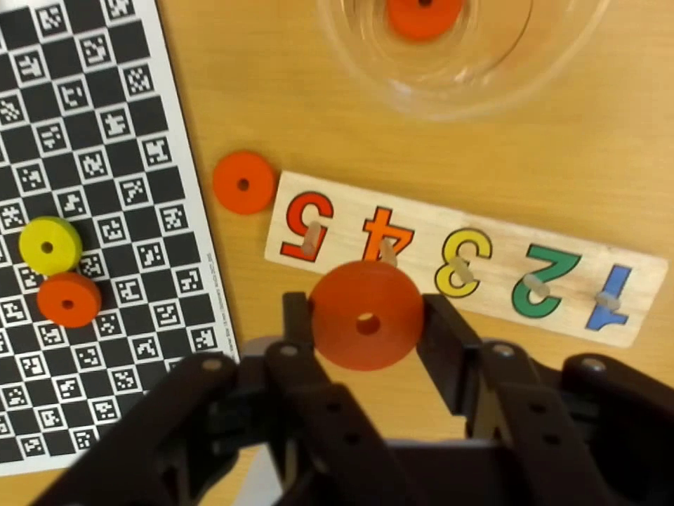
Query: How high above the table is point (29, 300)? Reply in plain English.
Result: Point (29, 300) is 1.6 centimeters above the table.
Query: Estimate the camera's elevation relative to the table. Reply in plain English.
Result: The lens's height over the table is 30.0 centimeters.
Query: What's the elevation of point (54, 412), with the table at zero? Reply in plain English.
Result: Relative to the table, the height of point (54, 412) is 1.8 centimeters.
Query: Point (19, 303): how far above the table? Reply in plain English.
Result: Measured up from the table, point (19, 303) is at 1.7 centimeters.
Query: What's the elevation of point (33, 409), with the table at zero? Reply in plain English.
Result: Point (33, 409) is 1.9 centimeters above the table.
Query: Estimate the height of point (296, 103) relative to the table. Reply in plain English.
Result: Relative to the table, the height of point (296, 103) is 0.0 centimeters.
